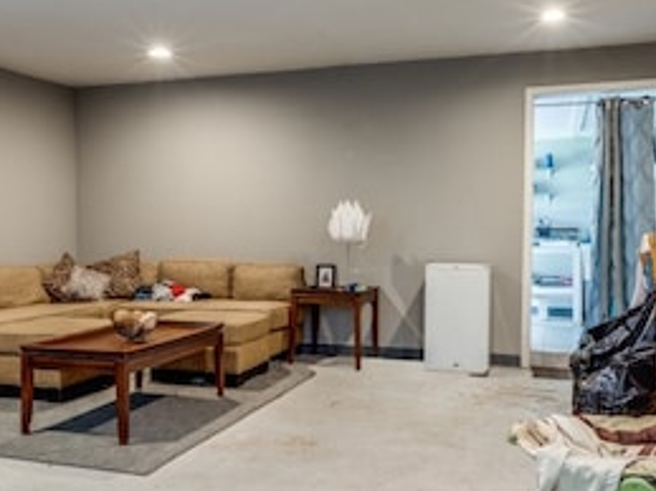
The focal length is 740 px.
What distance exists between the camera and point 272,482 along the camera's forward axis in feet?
10.6

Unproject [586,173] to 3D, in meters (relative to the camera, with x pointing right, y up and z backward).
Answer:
(2.34, 0.67, -6.95)

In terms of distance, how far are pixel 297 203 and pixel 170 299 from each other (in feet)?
4.41

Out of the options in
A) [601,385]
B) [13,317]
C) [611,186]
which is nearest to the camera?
[601,385]

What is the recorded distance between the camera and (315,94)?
20.6 ft

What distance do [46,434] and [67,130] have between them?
12.5 ft

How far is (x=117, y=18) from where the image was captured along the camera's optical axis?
182 inches

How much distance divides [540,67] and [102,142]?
3.95 meters

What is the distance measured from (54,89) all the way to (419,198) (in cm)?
350

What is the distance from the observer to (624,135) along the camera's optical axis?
611 cm

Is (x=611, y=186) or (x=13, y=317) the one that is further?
(x=611, y=186)

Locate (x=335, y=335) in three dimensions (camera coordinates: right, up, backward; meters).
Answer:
(0.04, -0.74, -6.27)

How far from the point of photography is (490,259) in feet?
19.3

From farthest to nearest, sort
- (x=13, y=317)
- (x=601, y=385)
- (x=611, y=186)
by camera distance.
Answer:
(x=611, y=186)
(x=13, y=317)
(x=601, y=385)

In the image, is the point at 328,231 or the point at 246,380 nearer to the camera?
the point at 246,380

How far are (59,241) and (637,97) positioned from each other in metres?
5.14

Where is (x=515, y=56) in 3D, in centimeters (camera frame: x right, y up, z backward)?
(143, 146, -579)

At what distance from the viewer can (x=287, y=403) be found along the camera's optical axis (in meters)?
4.60

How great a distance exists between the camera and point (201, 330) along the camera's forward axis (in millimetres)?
4535

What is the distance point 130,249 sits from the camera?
685 centimetres

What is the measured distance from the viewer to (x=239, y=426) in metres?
4.07

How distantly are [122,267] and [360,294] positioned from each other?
83.8 inches

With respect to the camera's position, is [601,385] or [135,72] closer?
[601,385]
